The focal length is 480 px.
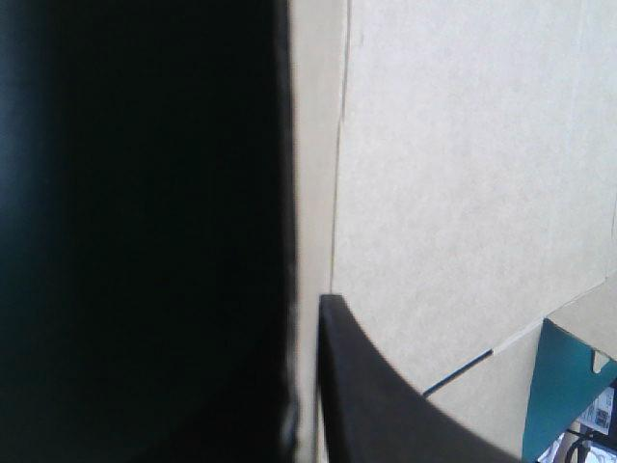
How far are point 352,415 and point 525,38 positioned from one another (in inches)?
7.31

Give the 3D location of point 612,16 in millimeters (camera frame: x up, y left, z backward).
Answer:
(101, -163, -254)

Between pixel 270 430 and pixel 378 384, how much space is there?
0.021m

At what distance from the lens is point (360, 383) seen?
0.078 m

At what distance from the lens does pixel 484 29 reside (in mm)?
179

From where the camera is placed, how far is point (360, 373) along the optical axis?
3.19 inches

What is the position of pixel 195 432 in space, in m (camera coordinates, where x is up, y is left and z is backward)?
(-0.031, 0.015, -0.065)

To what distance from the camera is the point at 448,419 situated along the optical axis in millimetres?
68

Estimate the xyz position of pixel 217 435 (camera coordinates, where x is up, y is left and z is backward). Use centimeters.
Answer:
(-3.0, 1.2, -6.4)

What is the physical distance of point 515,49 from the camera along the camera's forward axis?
0.197 m

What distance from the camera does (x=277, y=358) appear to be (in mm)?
88

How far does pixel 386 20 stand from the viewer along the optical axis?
0.479 ft

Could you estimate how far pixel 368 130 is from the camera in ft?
0.494

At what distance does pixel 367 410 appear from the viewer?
0.230ft

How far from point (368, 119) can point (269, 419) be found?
103 millimetres
